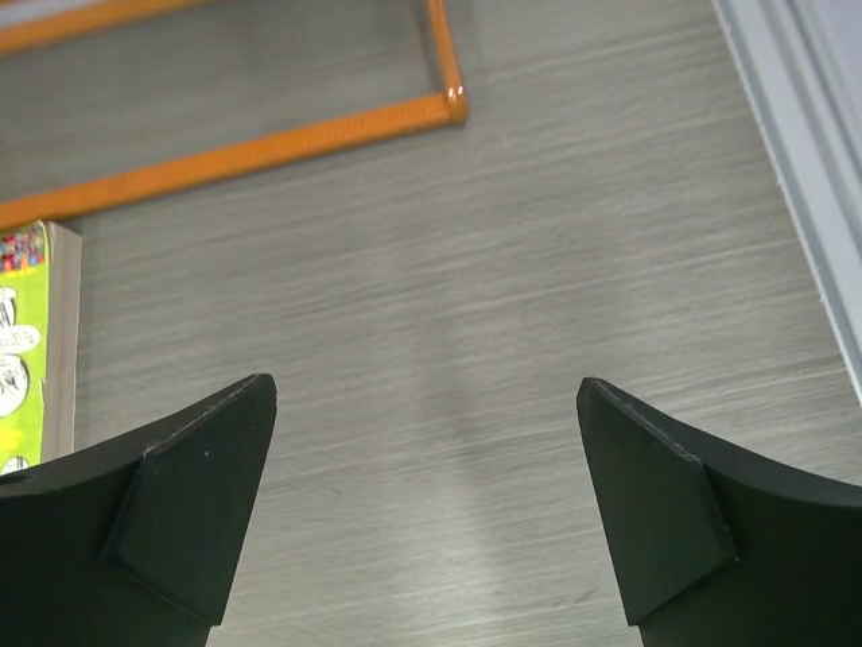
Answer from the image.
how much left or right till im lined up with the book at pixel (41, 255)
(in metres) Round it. 0.28 m left.
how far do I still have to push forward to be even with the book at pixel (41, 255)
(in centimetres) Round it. 20 cm.
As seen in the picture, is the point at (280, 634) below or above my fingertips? Below.
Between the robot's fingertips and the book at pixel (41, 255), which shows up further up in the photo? The book at pixel (41, 255).
